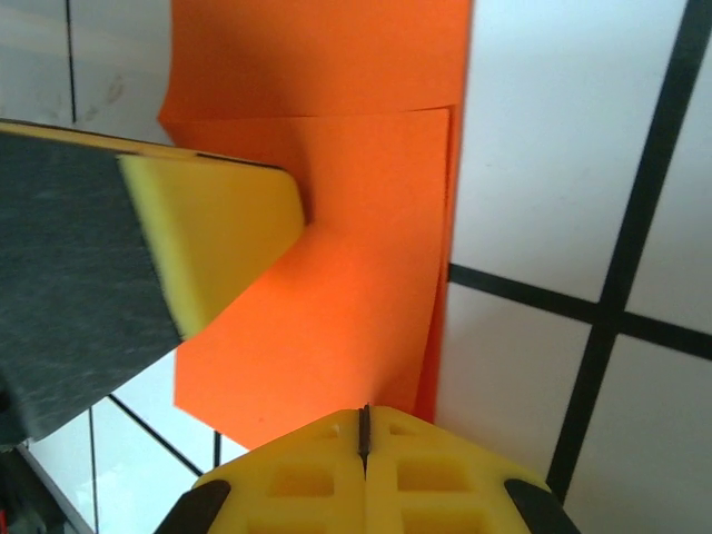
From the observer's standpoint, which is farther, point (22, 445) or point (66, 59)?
point (22, 445)

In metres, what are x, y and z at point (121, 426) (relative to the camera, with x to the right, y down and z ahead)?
(-0.105, 0.070, 0.196)

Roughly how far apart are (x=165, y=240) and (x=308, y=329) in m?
0.05

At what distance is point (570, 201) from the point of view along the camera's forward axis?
0.07 meters

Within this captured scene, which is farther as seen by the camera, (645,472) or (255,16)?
(255,16)

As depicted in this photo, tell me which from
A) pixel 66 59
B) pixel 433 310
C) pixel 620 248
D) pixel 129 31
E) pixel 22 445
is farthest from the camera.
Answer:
pixel 22 445

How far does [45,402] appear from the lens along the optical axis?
0.261 ft

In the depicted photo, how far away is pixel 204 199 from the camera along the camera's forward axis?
0.268ft

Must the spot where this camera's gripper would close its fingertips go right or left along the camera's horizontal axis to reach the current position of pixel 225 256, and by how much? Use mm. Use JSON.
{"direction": "left", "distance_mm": 28}

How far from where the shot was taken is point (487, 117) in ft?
0.26

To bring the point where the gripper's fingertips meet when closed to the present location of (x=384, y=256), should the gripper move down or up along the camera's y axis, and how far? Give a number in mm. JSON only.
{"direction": "up", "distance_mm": 38}

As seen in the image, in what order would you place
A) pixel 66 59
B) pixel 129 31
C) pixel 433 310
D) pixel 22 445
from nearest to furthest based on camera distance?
pixel 433 310 < pixel 129 31 < pixel 66 59 < pixel 22 445

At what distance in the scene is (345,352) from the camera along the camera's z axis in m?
0.11

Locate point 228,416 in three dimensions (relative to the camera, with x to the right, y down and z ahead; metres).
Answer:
(-0.041, 0.047, 0.142)

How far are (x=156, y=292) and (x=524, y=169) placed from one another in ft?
0.23

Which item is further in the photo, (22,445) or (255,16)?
(22,445)

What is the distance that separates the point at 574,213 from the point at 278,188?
0.196ft

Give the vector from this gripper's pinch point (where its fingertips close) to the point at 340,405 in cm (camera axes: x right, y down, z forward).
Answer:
(-0.6, 0.0, 1.8)

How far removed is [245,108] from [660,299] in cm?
10.3

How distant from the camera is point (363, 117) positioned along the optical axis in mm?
95

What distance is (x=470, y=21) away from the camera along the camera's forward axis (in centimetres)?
7.8

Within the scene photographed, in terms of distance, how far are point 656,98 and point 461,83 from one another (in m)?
0.03

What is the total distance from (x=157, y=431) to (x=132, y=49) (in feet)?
0.46

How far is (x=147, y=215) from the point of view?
0.07 meters

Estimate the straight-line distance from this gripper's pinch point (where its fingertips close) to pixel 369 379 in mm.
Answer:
14

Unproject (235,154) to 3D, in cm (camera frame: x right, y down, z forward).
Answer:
(-3.3, -3.3, 12.1)

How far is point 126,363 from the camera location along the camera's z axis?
0.08m
